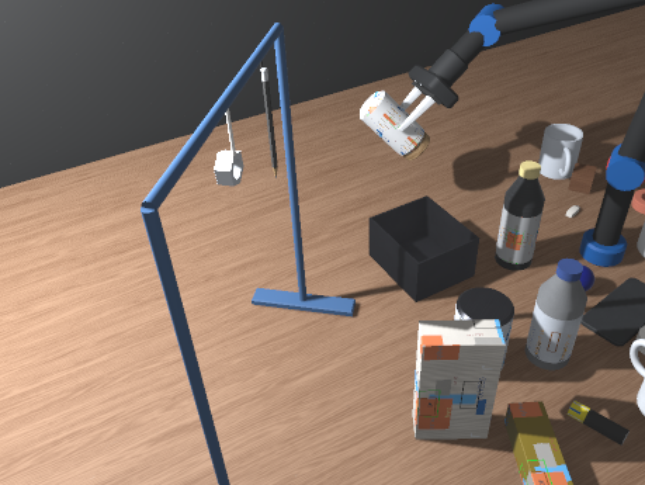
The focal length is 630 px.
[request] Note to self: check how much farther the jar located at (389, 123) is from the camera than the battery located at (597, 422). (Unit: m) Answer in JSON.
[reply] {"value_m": 0.272}
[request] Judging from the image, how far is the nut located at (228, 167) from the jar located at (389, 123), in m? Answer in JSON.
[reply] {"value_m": 0.503}
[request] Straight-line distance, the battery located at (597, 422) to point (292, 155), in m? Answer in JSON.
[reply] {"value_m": 0.506}
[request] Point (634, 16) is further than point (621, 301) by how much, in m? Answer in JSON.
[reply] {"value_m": 0.905}
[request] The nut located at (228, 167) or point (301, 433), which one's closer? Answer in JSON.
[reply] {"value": "nut located at (228, 167)"}
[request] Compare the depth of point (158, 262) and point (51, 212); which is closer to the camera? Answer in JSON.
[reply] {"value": "point (158, 262)"}
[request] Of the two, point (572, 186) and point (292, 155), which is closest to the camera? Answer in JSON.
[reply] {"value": "point (292, 155)"}
